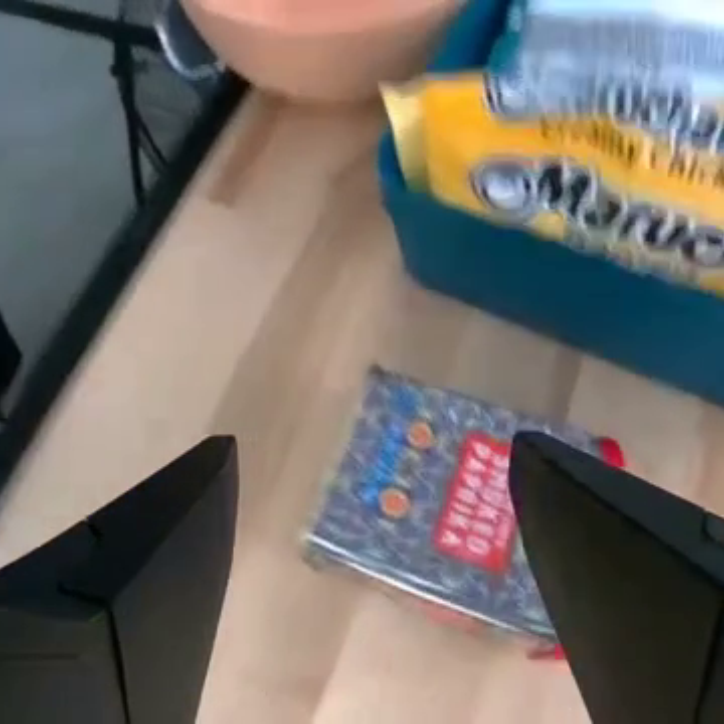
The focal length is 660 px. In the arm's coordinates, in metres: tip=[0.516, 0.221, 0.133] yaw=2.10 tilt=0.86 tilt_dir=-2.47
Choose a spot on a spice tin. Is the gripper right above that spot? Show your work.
Spice tin: at (441, 505)
Spot straight below the gripper: (412, 564)
Offset right in the picture ≈ 0.009 m
Offset up in the picture ≈ 0.016 m
Picture right, in the arm's axes = (cos(yaw), sin(yaw)) = (cos(2.10), sin(2.10)) = (-0.505, 0.863)
Picture up, in the arm's axes = (-sin(yaw), cos(yaw)) = (-0.863, -0.505)
Move = offset right × picture right + offset up × picture up = 0.009 × (-0.505, 0.863) + 0.016 × (-0.863, -0.505) = (-0.018, 0.000) m
Target = tip + move = (0.516, 0.221) + (-0.018, 0.000) = (0.498, 0.221) m
Length of the move = √((-0.018)² + 0.000²) = 0.018 m
Lined up (within 0.02 m)? 0.018 < 0.02, so yes
